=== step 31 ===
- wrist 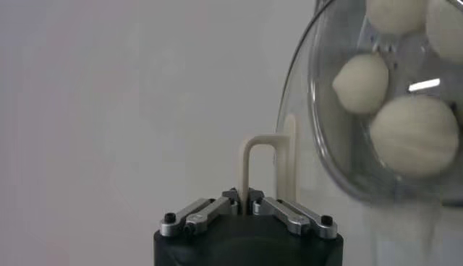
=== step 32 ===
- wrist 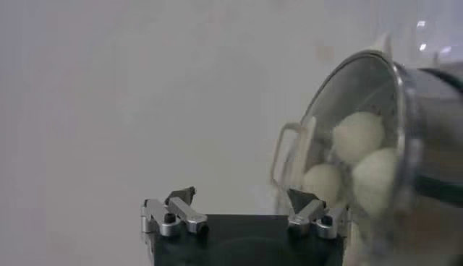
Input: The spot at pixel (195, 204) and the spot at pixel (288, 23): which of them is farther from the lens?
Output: spot at pixel (288, 23)
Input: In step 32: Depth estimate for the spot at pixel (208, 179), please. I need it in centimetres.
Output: 60.9
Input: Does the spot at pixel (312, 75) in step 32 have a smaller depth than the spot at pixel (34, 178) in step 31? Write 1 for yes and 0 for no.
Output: 0
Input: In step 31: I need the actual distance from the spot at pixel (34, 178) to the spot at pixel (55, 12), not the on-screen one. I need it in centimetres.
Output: 38.3
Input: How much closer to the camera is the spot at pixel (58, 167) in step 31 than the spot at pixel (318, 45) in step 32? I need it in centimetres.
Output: 17.6
